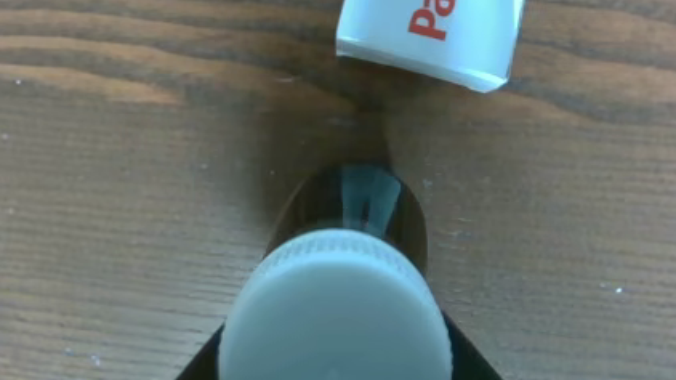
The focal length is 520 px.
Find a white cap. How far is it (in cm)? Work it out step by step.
Pixel: (333, 350)
Opposite edges: (221, 337), (447, 337)
Apparent size = 447 - 221 = 226 px
Real size: about 2.8 cm
Depth = focal length * real size / apparent size = 520 * 2.8 / 226 = 6.4 cm
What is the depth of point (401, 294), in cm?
6.3
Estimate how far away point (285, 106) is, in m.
0.179
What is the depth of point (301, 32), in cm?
17.9
